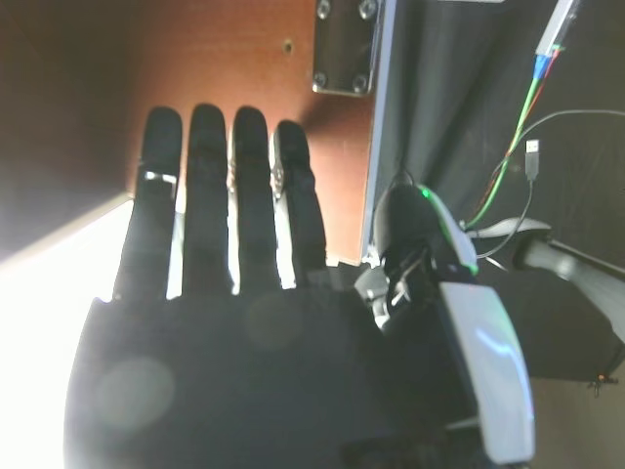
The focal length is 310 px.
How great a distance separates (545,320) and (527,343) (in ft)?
0.312

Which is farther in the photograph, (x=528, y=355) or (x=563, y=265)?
(x=528, y=355)

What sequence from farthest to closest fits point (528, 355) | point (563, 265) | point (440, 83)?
point (528, 355), point (440, 83), point (563, 265)

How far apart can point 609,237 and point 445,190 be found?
1.505ft

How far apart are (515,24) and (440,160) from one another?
290 millimetres

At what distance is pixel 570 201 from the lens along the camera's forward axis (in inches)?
28.97

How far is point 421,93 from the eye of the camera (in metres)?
0.665

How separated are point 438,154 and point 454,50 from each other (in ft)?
0.706

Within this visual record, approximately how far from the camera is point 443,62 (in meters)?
0.625

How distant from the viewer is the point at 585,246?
78.8cm

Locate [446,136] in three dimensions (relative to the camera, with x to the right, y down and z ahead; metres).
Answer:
(0.303, -0.264, 0.702)

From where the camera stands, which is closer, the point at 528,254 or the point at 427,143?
the point at 528,254

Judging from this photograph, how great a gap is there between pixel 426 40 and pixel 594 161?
48.2cm

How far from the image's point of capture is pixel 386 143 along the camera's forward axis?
2.416 feet

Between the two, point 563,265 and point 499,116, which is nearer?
point 563,265

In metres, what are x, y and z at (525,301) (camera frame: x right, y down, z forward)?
(0.615, 0.143, 0.882)

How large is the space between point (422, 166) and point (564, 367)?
845mm

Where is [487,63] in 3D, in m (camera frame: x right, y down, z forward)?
(0.353, -0.384, 0.610)

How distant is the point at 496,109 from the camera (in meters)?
0.655

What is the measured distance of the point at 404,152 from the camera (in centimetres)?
74.0

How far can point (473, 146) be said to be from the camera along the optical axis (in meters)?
0.702

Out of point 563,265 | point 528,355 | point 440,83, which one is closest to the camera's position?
point 563,265

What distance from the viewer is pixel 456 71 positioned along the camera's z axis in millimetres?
629
